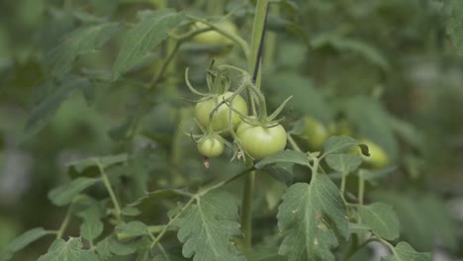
Prompt: Q: distance between the spot at pixel (x=320, y=214) and the green stem near (x=247, y=210)?
Options: 21.8cm | 10.8cm
Response: 10.8cm

Prompt: Does the spot at pixel (x=124, y=169) sit beyond the 200cm mark from the camera?
Options: No | Yes
Response: No

Prompt: What distance is the green leaf near (x=352, y=47) from the camera at?
Options: 65.9cm | 142.6cm
Response: 142.6cm

Prompt: Between the green leaf near (x=352, y=47) and the green tomato near (x=221, y=112), what's the distance?
Options: 49.8cm | 23.3cm
Response: 49.8cm

Prompt: what depth is the green stem near (x=247, y=210) at
Options: 373.8cm | 242.4cm | 102.0cm | 157.3cm
Response: 102.0cm

